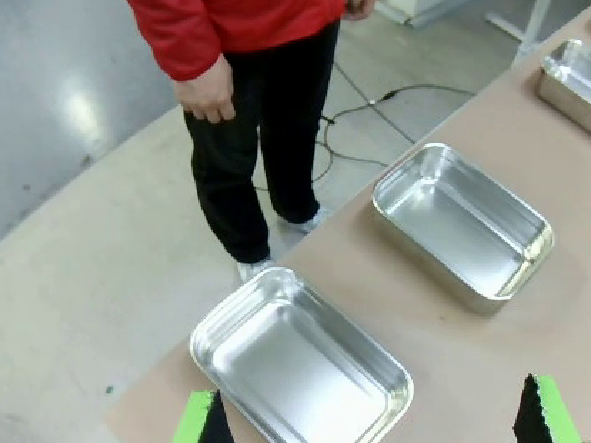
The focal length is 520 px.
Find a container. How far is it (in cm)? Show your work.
Pixel: (471, 232)
Edges: (397, 165), (526, 280)
Apparent size = sqrt((526 - 397)^2 + (280 - 165)^2) = 173 px
True size ≈ 19.0 cm
Distance = focal length * true size / apparent size = 520 * 19.0 / 173 = 57.1 cm
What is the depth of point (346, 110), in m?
1.872
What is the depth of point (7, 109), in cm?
184.1
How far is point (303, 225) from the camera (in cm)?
156.5
